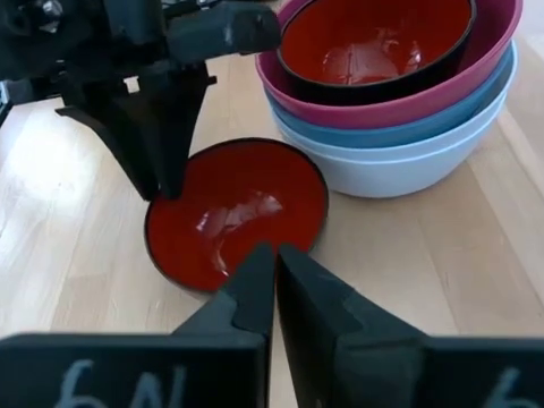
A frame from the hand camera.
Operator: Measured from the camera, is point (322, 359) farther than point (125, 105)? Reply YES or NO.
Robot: NO
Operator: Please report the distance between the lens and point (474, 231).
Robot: ~26.5 centimetres
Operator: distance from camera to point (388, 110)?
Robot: ~19.9 centimetres
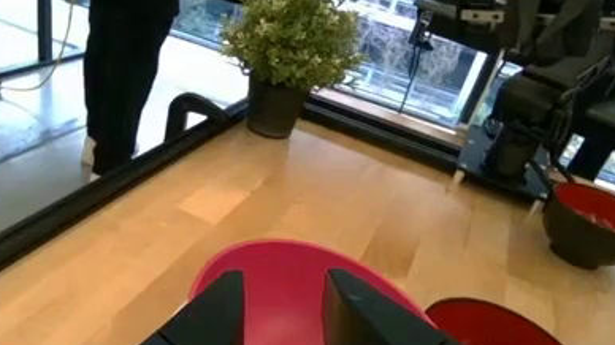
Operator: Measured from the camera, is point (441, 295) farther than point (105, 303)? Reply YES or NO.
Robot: YES
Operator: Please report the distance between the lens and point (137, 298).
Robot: ~38.8 centimetres
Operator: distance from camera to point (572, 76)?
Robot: ~68.6 centimetres
